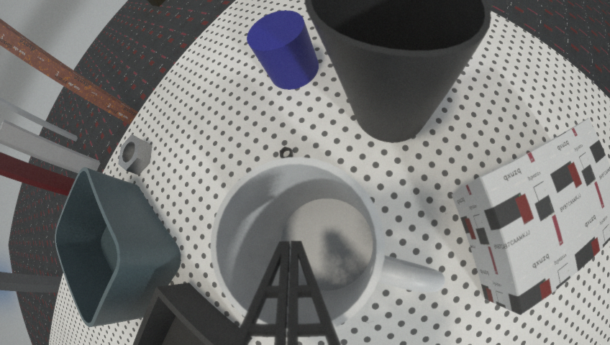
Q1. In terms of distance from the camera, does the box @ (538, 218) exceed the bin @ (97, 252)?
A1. no

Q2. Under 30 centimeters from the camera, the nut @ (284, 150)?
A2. yes

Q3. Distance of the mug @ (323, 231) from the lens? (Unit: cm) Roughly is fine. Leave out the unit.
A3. 18

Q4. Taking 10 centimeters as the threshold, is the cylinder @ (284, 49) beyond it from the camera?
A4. yes

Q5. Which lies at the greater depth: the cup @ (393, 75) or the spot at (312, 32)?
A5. spot at (312, 32)

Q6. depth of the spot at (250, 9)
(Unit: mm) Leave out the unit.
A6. 276

